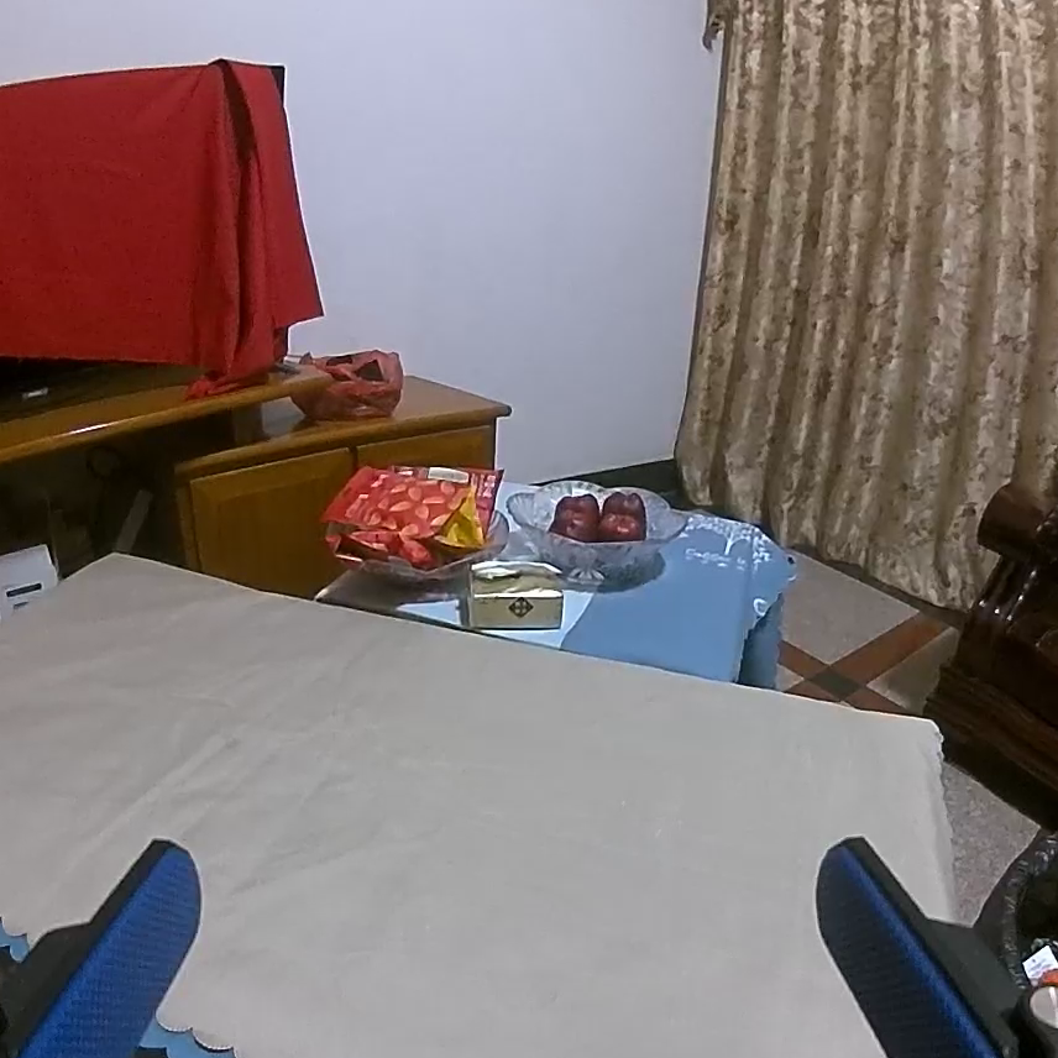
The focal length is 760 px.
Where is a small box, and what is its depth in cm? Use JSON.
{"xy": [514, 598], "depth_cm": 95.4}
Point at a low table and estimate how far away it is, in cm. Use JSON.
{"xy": [380, 820], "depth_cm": 66.7}
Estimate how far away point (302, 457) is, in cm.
153.2
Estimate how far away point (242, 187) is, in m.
1.253
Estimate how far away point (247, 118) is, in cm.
118.0
